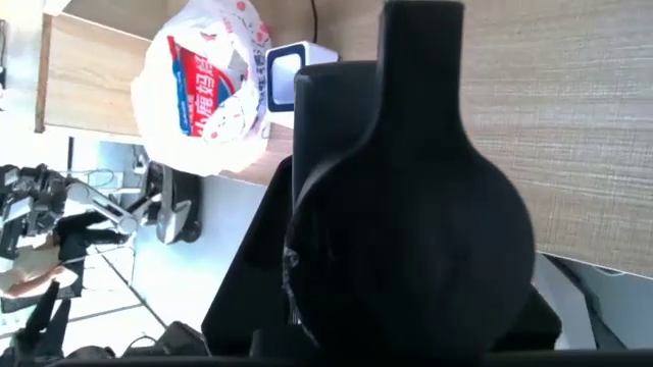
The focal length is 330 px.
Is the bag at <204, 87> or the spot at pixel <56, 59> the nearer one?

The bag at <204, 87>

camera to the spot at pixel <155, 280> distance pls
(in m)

2.605 metres

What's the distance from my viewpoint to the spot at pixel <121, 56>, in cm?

88.1 centimetres

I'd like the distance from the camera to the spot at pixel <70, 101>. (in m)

0.831 metres

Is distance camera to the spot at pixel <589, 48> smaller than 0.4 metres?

Yep

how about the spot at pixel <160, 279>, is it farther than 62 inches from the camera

Yep

